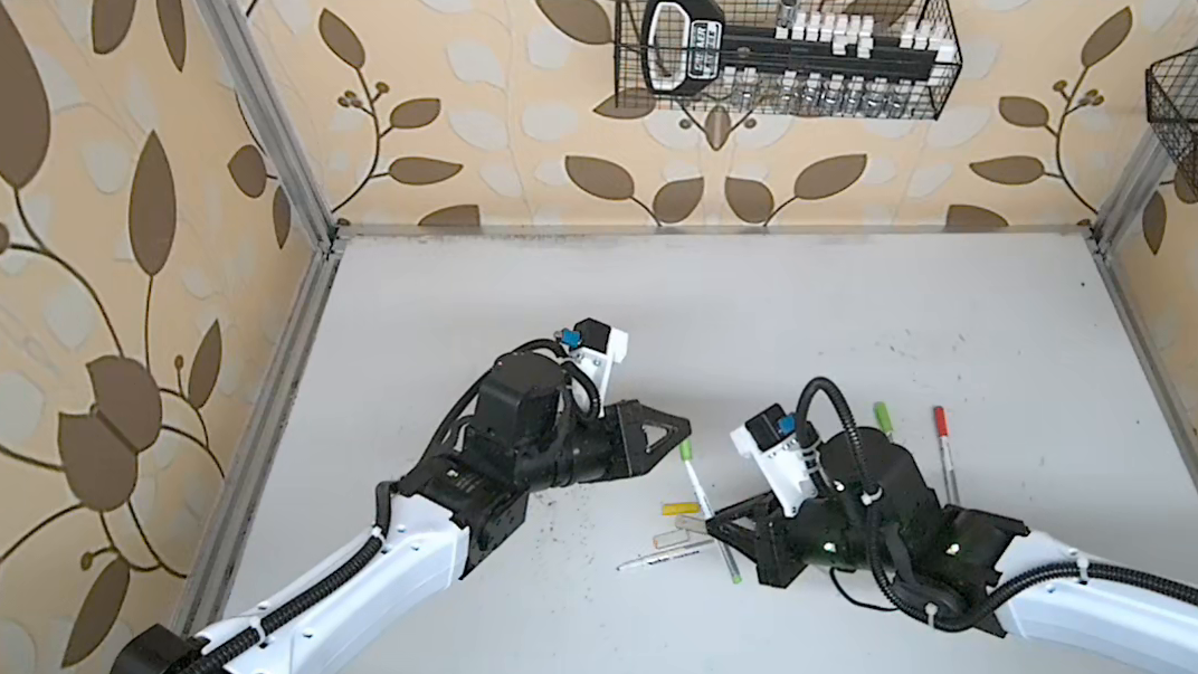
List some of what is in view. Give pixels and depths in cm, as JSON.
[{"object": "rear wire basket", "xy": [715, 18], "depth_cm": 83.8}, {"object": "black tool with sockets", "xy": [690, 41], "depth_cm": 85.6}]
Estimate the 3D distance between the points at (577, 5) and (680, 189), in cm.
31.9
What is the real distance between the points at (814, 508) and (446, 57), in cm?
73.3
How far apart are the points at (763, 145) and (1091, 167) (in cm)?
47.2
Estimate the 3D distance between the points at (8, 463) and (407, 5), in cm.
63.9
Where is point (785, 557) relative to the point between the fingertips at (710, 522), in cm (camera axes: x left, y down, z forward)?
-6.0, 0.8, -8.5
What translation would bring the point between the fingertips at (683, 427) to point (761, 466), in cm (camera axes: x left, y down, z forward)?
-6.7, 2.4, -7.9
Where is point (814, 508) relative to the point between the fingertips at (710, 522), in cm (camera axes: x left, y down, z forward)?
-8.5, -3.4, -8.3
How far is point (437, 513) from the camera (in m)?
0.587
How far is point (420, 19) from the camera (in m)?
1.017
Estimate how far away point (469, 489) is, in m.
0.617
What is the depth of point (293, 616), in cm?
47.6
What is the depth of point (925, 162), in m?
1.179
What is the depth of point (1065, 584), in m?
0.544
